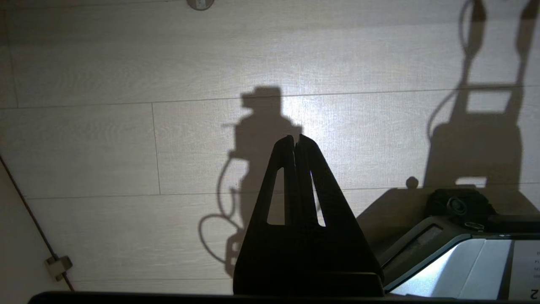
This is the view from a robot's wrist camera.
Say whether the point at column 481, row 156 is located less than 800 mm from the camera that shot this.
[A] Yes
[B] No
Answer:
A
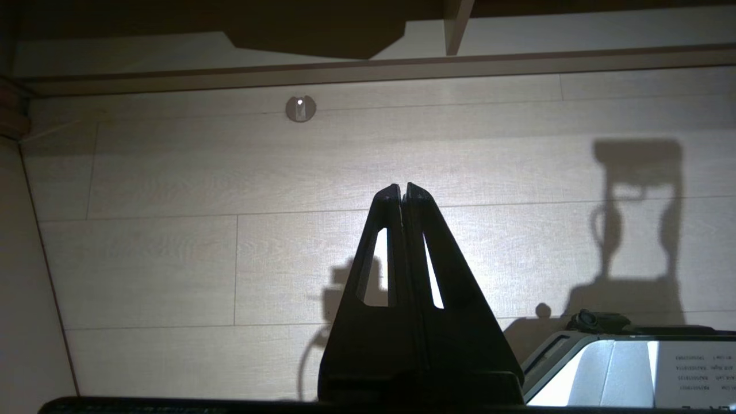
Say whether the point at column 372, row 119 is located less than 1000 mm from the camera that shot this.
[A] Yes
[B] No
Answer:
A
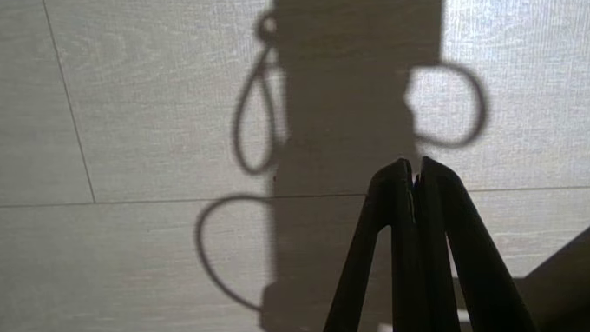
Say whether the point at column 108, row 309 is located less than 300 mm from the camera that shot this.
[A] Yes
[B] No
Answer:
B
